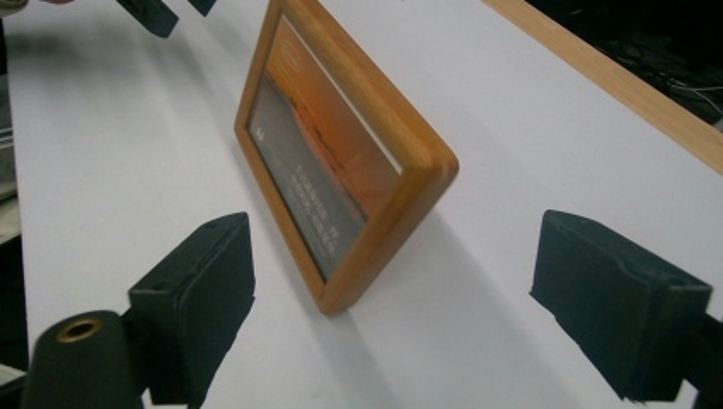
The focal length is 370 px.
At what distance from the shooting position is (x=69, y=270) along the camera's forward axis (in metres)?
0.228

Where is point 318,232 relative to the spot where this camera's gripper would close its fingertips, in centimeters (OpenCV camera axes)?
(-3.4, 1.0, 10.6)

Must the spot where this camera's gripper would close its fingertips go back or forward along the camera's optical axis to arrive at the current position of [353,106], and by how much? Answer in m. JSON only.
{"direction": "forward", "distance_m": 0.072}

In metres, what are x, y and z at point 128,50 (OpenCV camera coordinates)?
(-0.224, -0.149, 0.355)

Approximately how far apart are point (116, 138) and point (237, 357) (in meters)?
0.204

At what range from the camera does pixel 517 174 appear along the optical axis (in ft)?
0.992

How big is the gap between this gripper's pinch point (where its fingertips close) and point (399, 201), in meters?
0.055

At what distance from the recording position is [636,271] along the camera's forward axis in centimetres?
6.6

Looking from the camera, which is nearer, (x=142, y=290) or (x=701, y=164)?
(x=142, y=290)

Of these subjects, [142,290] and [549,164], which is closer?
[142,290]

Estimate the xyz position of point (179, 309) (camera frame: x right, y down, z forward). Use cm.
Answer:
(-3.1, 1.8, 6.3)

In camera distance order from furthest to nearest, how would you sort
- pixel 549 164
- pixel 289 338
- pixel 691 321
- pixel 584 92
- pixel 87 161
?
pixel 584 92 → pixel 549 164 → pixel 87 161 → pixel 289 338 → pixel 691 321

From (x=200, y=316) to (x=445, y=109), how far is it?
31.3 cm

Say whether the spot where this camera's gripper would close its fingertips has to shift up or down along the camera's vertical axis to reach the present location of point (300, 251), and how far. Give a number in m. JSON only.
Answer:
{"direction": "down", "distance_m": 0.023}

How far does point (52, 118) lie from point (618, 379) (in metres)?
0.390

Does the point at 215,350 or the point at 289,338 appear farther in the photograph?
the point at 289,338

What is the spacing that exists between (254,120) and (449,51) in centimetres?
23.9

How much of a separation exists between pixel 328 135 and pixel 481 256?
0.135 m

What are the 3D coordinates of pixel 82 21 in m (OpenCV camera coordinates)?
(-0.282, -0.186, 0.374)

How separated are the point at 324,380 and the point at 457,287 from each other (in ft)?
0.330

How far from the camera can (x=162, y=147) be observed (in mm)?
290

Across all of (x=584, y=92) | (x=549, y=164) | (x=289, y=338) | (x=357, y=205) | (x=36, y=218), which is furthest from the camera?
(x=584, y=92)

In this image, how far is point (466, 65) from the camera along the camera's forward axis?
38.7 centimetres

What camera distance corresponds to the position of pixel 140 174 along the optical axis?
274mm

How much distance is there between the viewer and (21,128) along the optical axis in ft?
0.949

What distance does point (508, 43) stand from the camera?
419mm

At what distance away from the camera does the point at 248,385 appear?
0.653 feet
